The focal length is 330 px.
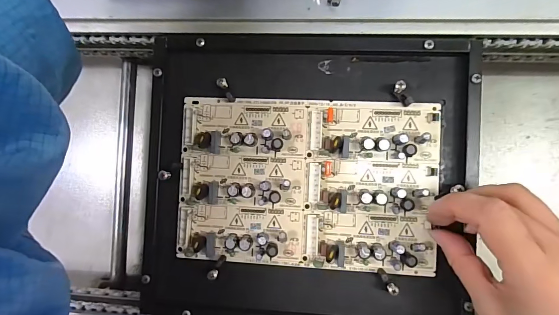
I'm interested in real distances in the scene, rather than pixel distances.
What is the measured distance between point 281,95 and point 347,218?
0.12 meters

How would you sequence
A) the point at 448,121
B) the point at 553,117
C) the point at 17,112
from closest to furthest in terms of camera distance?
1. the point at 17,112
2. the point at 448,121
3. the point at 553,117

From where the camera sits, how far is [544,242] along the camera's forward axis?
18.6 centimetres

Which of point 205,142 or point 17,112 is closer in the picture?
point 17,112

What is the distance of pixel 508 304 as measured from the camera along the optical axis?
0.20 metres

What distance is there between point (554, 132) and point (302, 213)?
0.967 feet

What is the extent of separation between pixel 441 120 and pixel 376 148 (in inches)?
2.15

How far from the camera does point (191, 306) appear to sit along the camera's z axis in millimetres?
272

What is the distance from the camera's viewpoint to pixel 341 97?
276mm

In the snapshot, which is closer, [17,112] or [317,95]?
[17,112]

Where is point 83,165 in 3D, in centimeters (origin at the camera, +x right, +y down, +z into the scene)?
(-23.6, 1.0, 39.8)

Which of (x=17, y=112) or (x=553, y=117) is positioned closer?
(x=17, y=112)

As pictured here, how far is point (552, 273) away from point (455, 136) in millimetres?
119

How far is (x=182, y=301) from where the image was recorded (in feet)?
0.90

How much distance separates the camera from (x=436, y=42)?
260 mm

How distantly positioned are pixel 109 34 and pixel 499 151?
16.02 inches

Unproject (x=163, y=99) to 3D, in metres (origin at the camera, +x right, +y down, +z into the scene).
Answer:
(-0.097, -0.048, 0.279)

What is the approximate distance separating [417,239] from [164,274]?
8.21 inches

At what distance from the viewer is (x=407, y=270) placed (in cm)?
26.8

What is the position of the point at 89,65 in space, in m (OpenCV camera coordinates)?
(-0.216, -0.104, 0.374)

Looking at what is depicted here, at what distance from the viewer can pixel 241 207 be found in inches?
11.02

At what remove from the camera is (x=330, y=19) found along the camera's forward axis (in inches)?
10.63

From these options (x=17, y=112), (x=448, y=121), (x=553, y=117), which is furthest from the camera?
(x=553, y=117)
